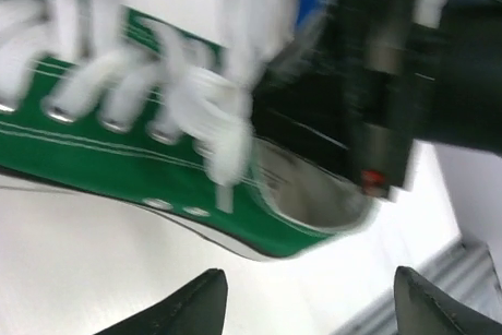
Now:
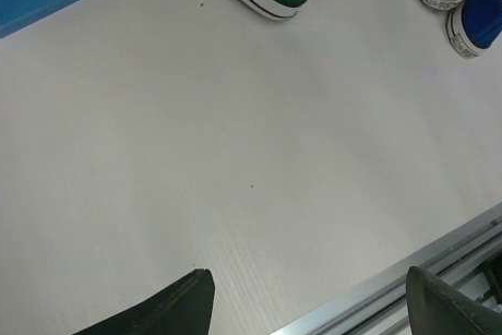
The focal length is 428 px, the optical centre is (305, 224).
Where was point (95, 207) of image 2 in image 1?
out of view
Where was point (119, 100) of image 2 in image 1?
out of view
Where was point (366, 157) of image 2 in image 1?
hidden
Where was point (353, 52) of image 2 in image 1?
hidden
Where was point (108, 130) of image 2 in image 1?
out of view
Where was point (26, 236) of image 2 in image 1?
out of view
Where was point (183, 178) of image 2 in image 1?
out of view
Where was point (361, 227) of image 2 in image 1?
out of view
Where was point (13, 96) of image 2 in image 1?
out of view
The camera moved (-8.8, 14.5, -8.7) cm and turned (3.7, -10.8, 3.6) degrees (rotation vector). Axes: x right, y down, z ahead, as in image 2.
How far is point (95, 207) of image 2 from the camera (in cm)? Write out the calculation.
Same point in image 1: out of view, so can't triangulate
Depth by eye ≈ 30.0 cm
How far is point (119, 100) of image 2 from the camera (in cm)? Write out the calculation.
Same point in image 1: out of view, so can't triangulate
Depth by eye ≈ 32.6 cm
